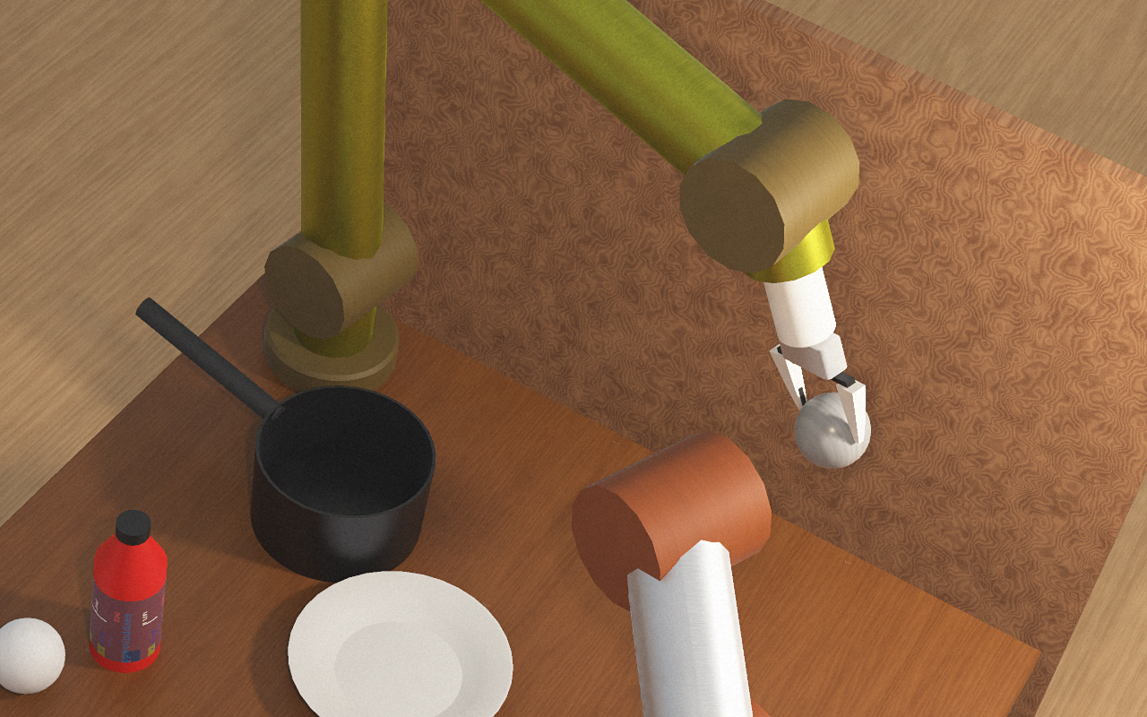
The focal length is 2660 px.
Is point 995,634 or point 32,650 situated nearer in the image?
point 32,650

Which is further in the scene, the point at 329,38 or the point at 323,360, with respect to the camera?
the point at 323,360

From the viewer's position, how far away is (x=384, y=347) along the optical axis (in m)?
2.69

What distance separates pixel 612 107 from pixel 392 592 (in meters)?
0.55

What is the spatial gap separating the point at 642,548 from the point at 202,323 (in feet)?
5.70

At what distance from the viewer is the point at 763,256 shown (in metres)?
2.15

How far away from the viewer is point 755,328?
2.75m

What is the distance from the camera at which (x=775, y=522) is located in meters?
2.66

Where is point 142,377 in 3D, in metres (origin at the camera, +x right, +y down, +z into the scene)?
(-0.576, 0.026, 3.556)

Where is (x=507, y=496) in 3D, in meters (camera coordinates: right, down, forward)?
(-0.065, 0.136, 2.623)

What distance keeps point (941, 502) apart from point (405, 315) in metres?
0.65

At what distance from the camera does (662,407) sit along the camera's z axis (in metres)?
2.89

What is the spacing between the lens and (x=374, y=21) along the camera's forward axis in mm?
2420

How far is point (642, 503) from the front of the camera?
2014 mm

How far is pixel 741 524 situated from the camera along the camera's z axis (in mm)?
2051

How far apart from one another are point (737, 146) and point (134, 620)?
0.69 metres

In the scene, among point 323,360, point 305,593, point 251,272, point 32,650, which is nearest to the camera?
point 32,650

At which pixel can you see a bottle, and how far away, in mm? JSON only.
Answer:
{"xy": [128, 596], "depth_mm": 2321}

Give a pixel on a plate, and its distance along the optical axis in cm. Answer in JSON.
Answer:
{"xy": [399, 650], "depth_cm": 246.0}
